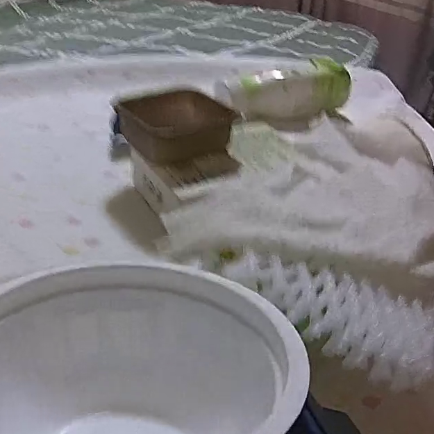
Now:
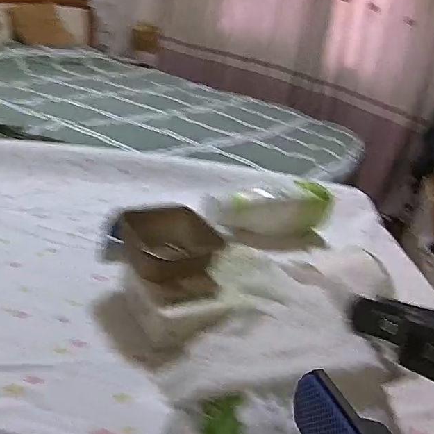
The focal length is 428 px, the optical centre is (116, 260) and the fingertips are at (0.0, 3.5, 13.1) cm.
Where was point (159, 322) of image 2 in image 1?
[175, 204]
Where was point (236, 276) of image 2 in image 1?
[255, 151]
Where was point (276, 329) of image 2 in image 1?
[304, 196]
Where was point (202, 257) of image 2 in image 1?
[213, 131]
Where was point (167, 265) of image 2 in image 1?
[176, 145]
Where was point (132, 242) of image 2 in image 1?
[136, 128]
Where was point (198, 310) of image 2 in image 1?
[216, 186]
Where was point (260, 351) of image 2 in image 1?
[289, 218]
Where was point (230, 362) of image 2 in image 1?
[256, 229]
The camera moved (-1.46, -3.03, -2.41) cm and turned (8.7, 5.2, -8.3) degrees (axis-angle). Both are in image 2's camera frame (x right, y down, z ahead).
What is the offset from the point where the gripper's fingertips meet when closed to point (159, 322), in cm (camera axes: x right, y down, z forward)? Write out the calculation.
Same point in image 1: (175, 204)
Lens distortion: small
Without the rotation = (175, 204) rotated by (-8.7, -5.2, 8.3) degrees = (138, 275)
Parallax in y = 275 - 322 = -47 px
Pixels from centre = 275 - 260 = 15 px
Depth = (focal length * move down - pixels from centre * move ahead) / parallax = (428 * (-3.03) - 15 * (-2.41)) / (-47) = (-1296.84 - (-36.15)) / (-47) = -1260.69 / (-47) = 26.8 cm
Right of the camera = (x - centre x) * depth / focal length = (159 - 116) * 26.8 / 428 = 2.7 cm
Down from the camera = (y - centre y) * depth / focal length = (322 - 260) * 26.8 / 428 = 3.9 cm
From the fingertips = (right, down, depth) - fingertips = (2.7, 3.9, 26.8) - (0.0, 3.5, 13.1) = (2.7, 0.4, 13.7) cm
Is that point where the fingertips would close? no
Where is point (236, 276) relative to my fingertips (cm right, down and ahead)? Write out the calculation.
Same point in image 1: (255, 151)
Lens distortion: too large to triangulate
Depth by eye: about 31.6 cm
Right of the camera: about 9.1 cm
Down from the camera: about 1.2 cm
From the fingertips = (right, down, depth) - fingertips = (9.1, 1.2, 31.6) - (0.0, 3.5, 13.1) = (9.1, -2.3, 18.5) cm
Is that point where the fingertips would close? no
